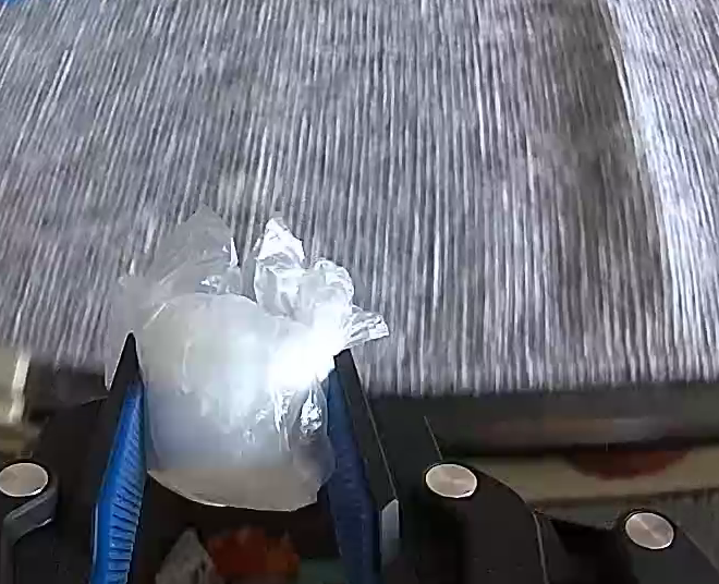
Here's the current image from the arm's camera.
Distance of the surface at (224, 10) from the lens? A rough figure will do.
22 cm.
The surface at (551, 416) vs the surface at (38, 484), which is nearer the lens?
The surface at (38, 484).
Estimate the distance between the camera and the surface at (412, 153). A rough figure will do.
19 cm.
